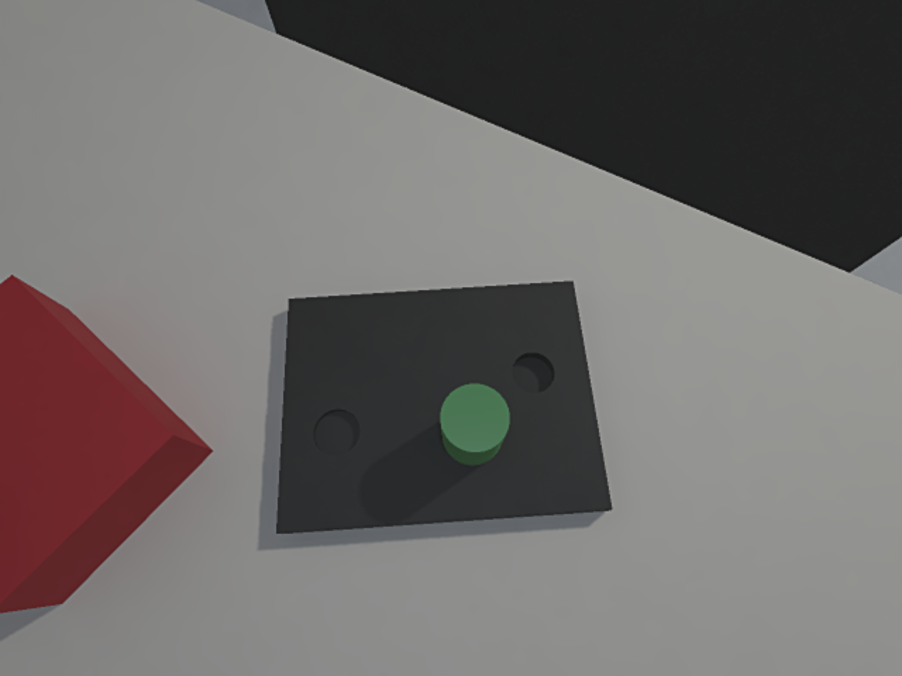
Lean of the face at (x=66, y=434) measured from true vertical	90°
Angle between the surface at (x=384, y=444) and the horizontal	0°
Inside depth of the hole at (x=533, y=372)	9 millimeters
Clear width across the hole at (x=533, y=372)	25 millimeters
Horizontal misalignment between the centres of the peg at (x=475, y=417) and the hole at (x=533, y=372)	51 millimeters
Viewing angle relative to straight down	22°
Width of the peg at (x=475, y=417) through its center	33 millimeters
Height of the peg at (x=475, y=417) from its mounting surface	43 millimeters
